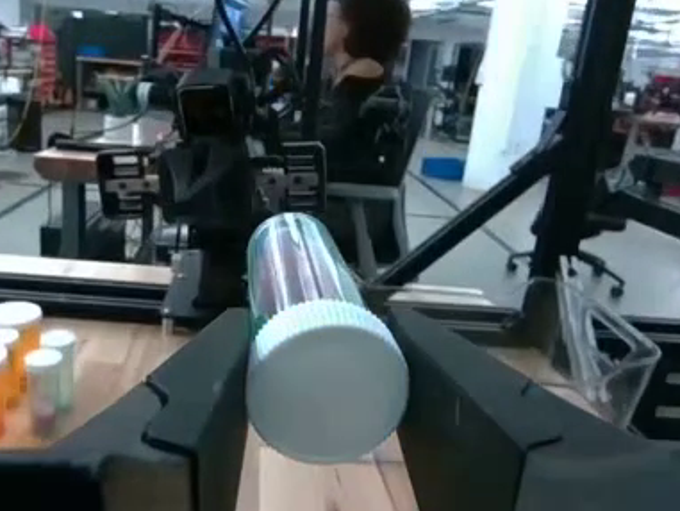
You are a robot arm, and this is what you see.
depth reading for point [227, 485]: 8 centimetres.
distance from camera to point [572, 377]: 61 centimetres.
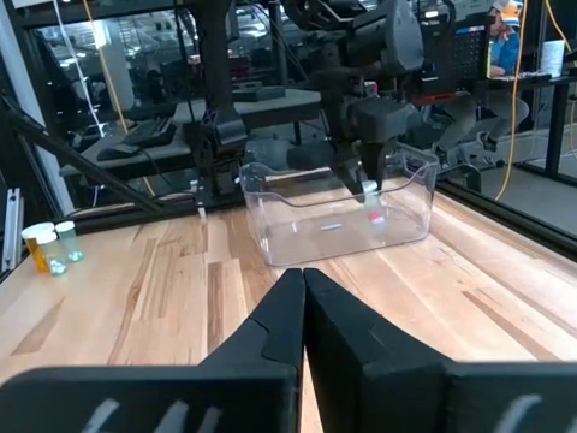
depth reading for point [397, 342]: 7 centimetres.
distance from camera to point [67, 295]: 49 centimetres.
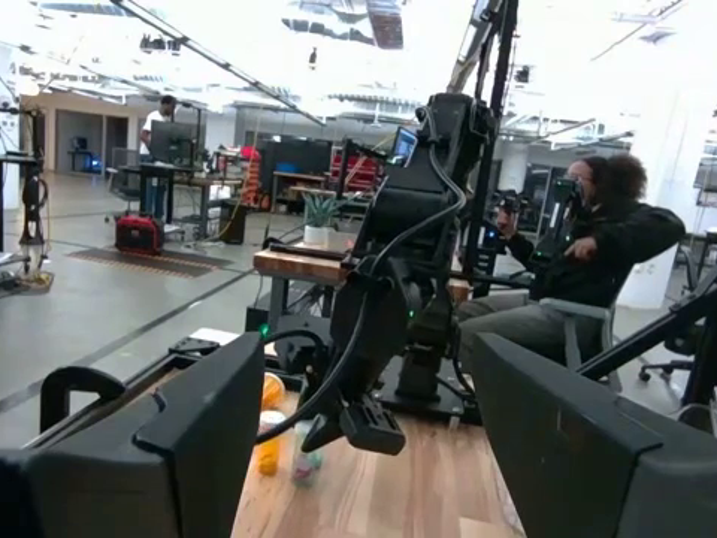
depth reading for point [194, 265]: 487 centimetres.
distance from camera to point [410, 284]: 41 centimetres.
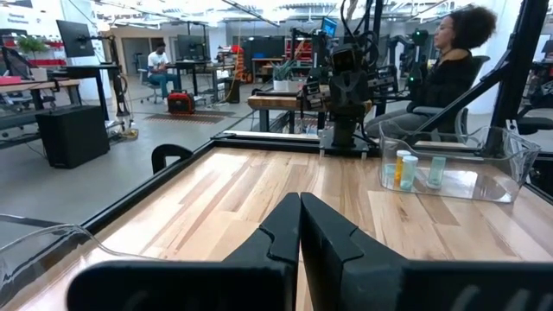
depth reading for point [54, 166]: 290 centimetres.
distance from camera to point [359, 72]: 58 centimetres.
